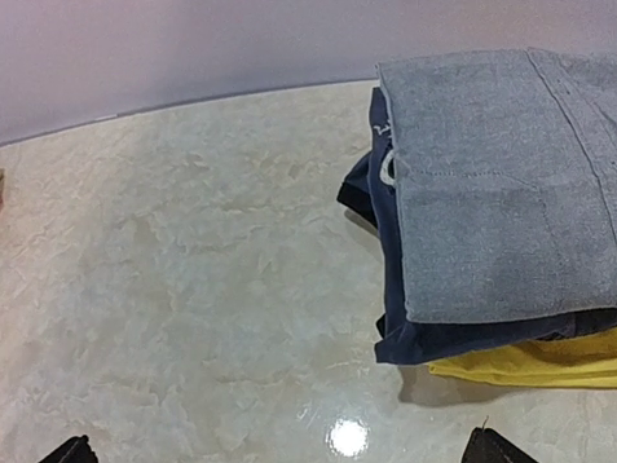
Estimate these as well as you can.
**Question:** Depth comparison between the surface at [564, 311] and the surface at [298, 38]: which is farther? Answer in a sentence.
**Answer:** Measured from the camera, the farther of the surface at [564, 311] and the surface at [298, 38] is the surface at [298, 38].

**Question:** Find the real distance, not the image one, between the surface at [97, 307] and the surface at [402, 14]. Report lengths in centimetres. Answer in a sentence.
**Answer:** The segment joining the surface at [97, 307] and the surface at [402, 14] has a length of 45.2 centimeters.

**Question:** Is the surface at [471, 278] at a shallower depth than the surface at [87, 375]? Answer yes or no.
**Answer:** Yes

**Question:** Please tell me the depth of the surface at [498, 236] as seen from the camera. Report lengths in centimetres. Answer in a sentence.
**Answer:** Along the camera's viewing axis, the surface at [498, 236] is 21.0 centimeters out.

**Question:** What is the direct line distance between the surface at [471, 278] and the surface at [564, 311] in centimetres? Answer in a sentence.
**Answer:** The actual distance between the surface at [471, 278] and the surface at [564, 311] is close to 5.9 centimeters.

